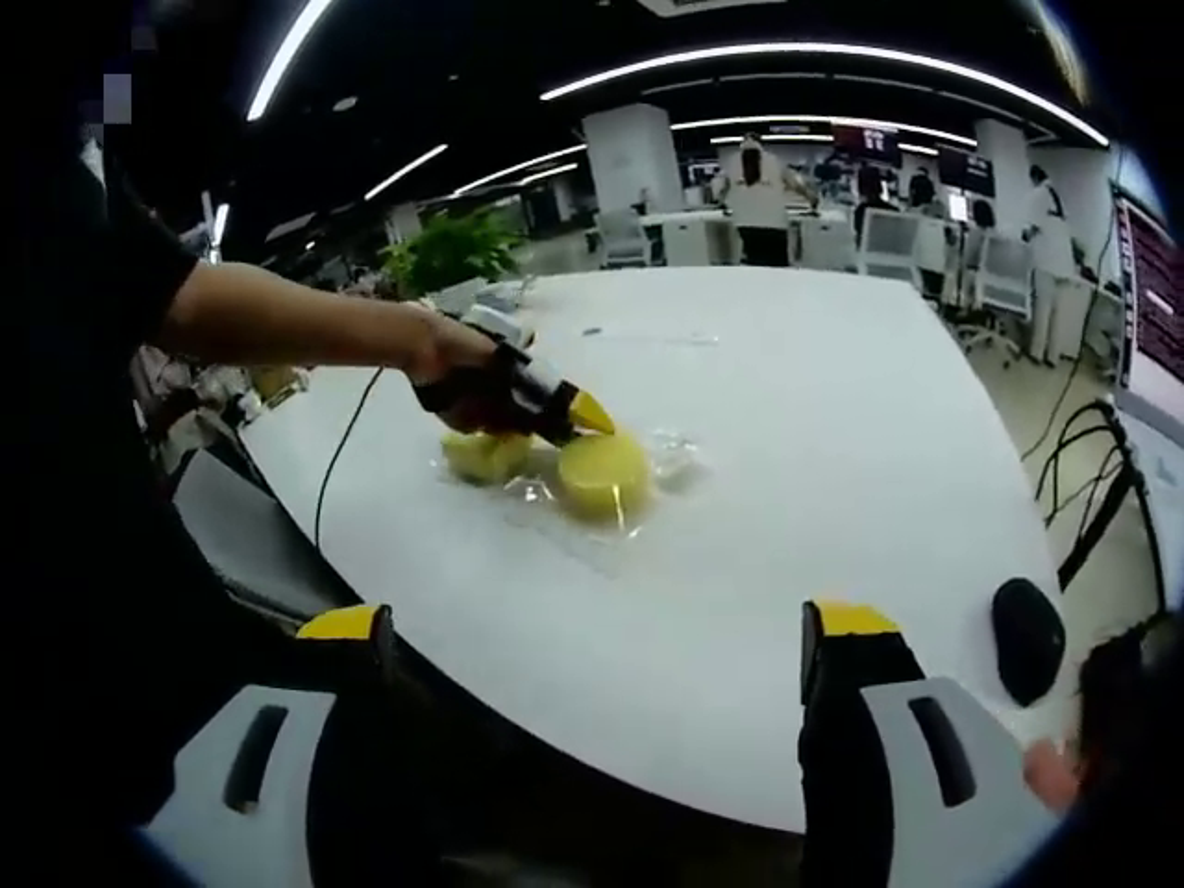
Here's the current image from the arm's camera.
Q1. After setting the jaws for the round yellow block near (602, 467) and then reaching for the potted plant, is the jaw gap too narrow or too wide?
A1. too narrow

Q2. Towing the potted plant and the round yellow block near (602, 467) away from the lens together, is the potted plant the trailing one?
A2. no

Q3. Compared with the round yellow block near (602, 467), does the potted plant need the focus ring turned more toward infinity?
A3. yes

Q4. If this image loads line by line from the top down, which of the round yellow block near (602, 467) or the potted plant appears on screen first?
A4. the potted plant

Q5. Would making a life-size cutout of the potted plant as large as the round yellow block near (602, 467) really is require scaling it down?
A5. yes

